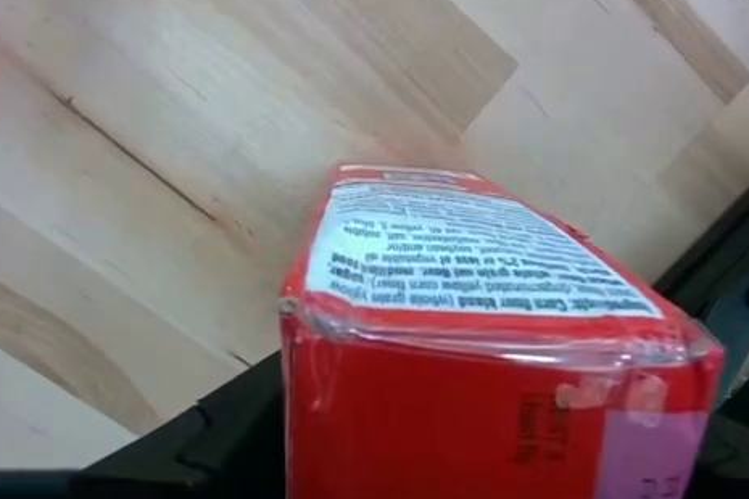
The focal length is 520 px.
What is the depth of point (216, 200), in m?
0.16
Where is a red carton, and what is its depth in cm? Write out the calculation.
Position in the image: (501, 375)
Edges: (284, 366), (720, 366)
Span in the image = 720 − 284 = 436 px
Physical span ≈ 4.8 cm
Depth = focal length × physical span / span in the image = 520 × 4.8 / 436 = 5.7 cm
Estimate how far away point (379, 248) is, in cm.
7.8
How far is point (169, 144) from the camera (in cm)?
15.7
